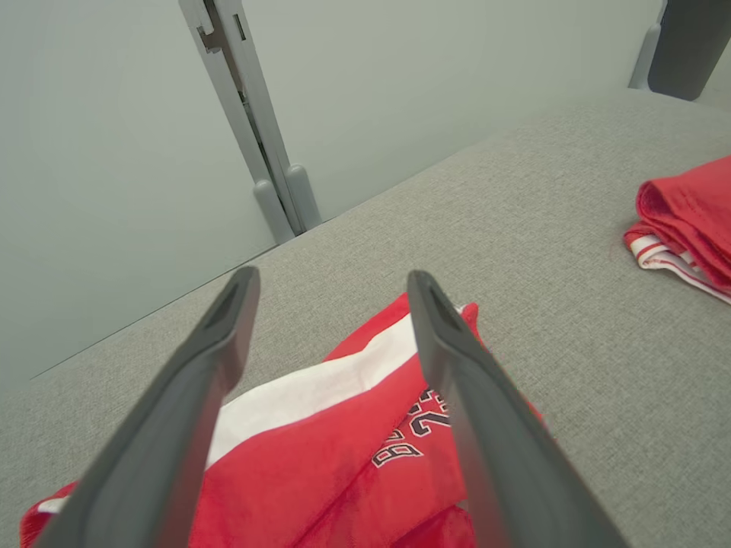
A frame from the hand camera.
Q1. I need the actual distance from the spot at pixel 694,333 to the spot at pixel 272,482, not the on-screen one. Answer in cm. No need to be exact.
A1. about 28 cm

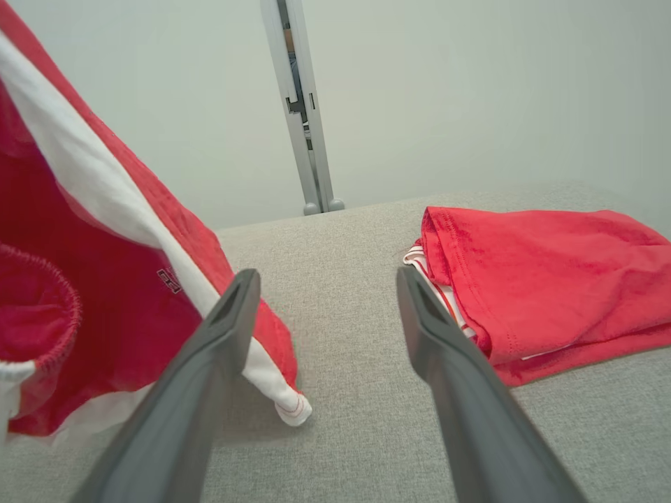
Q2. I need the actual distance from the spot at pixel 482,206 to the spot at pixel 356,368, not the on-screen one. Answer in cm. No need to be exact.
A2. about 31 cm

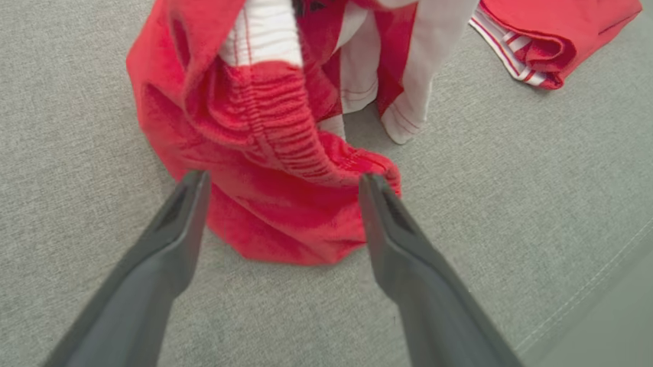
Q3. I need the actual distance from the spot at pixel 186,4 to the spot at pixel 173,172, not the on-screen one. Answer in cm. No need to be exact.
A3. about 10 cm

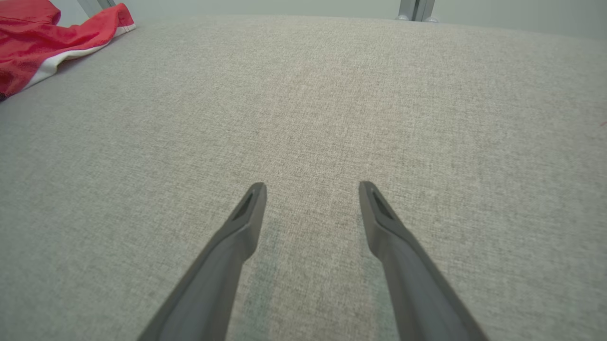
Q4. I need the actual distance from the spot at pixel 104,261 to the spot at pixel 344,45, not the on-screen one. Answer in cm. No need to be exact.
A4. about 25 cm

